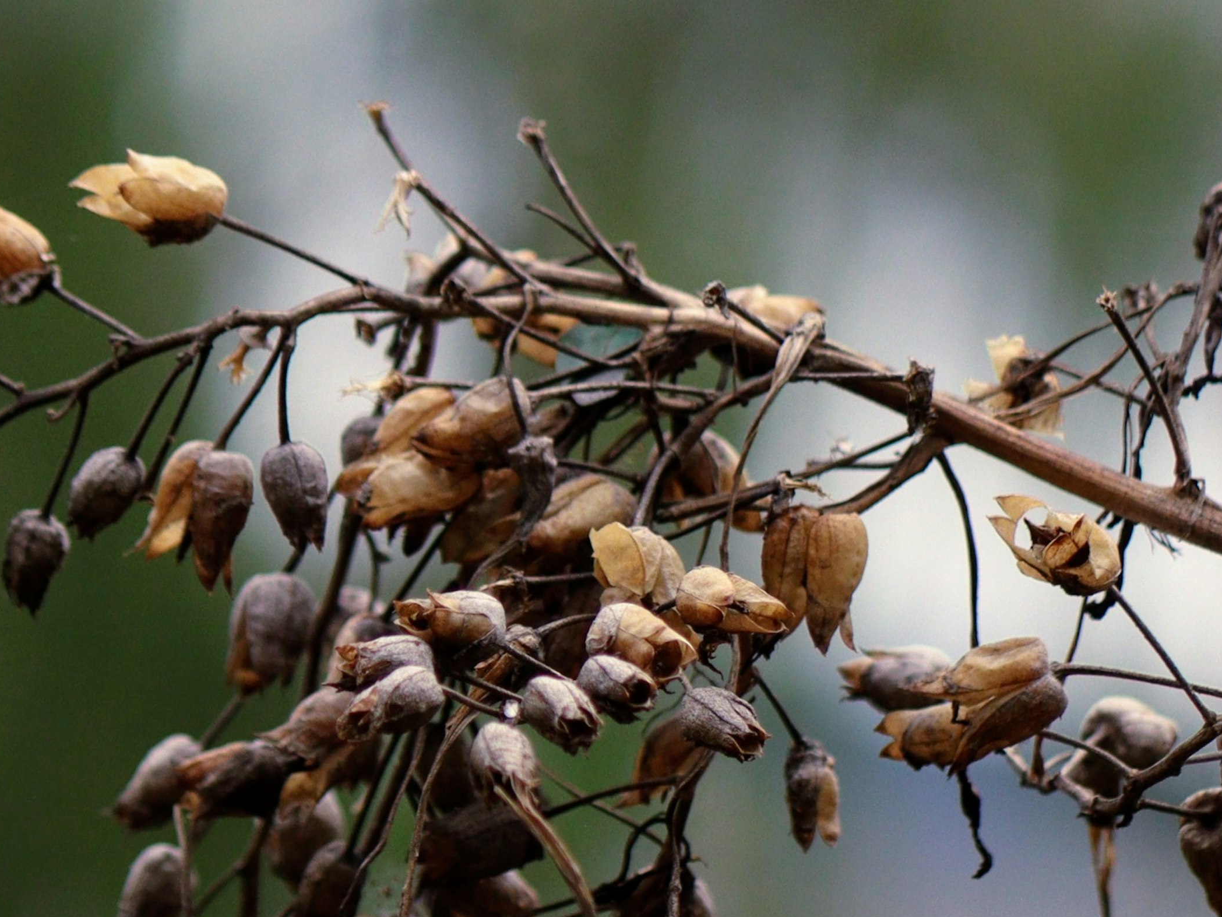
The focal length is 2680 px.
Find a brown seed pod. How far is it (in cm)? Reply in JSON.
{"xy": [1218, 849], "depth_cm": 19.0}
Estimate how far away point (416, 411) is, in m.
0.186
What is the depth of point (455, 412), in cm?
18.3
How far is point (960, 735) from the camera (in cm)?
18.2
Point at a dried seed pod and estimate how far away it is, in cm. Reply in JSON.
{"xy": [218, 511], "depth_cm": 19.1}
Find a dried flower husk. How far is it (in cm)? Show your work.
Location: (155, 196)
Edge pixels: (70, 184), (227, 207)
Size in pixels = √((227 - 70)² + (207 - 184)²) = 159 px
True size ≈ 1.1 cm
Distance from the camera = focal length · true size / size in pixels = 2680 · 1.1 / 159 = 18.5 cm
